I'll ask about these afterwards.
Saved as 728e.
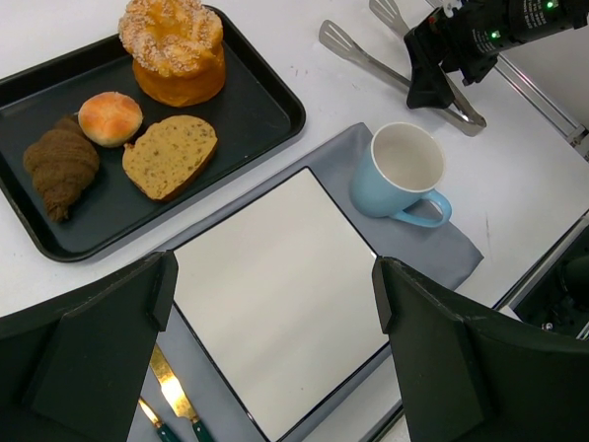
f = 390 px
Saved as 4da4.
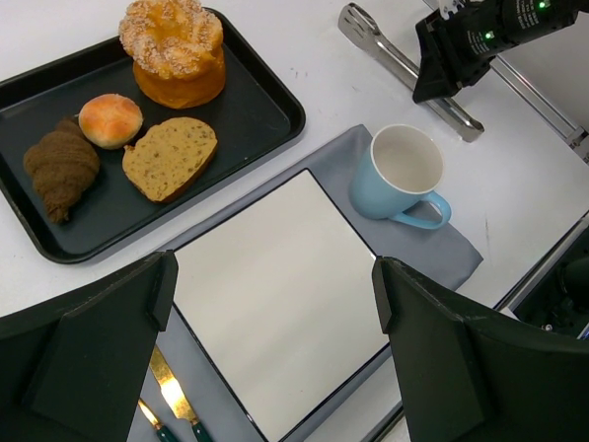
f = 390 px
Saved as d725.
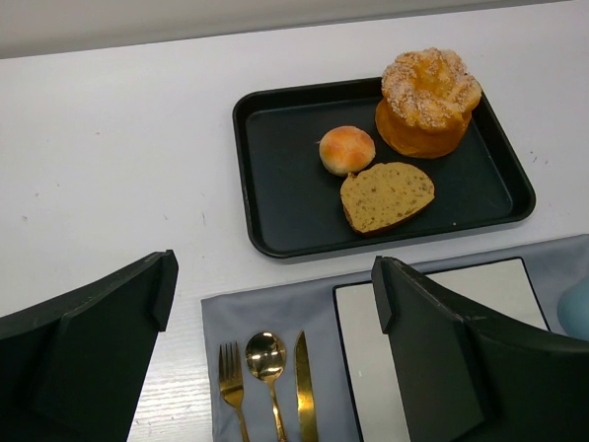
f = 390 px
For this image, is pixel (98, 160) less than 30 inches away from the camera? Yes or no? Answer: yes
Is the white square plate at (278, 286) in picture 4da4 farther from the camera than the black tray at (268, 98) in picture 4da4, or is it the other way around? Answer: the black tray
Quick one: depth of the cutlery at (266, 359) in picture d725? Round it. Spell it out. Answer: fifteen inches
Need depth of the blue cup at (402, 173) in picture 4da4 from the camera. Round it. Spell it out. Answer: eighteen inches
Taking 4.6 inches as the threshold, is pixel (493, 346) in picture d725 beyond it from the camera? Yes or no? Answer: no
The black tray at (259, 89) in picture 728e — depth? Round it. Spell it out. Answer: twenty inches
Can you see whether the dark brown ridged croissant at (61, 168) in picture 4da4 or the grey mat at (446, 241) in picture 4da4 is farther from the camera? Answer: the grey mat
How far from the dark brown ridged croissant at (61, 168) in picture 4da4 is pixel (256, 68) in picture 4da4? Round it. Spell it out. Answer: eleven inches
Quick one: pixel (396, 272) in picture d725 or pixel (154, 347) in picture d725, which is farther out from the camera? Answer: pixel (154, 347) in picture d725
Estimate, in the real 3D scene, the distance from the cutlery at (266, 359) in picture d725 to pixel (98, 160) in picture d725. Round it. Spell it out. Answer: thirteen inches
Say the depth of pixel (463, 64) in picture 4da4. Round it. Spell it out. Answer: eighteen inches
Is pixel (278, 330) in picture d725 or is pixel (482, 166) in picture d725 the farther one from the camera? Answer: pixel (482, 166) in picture d725
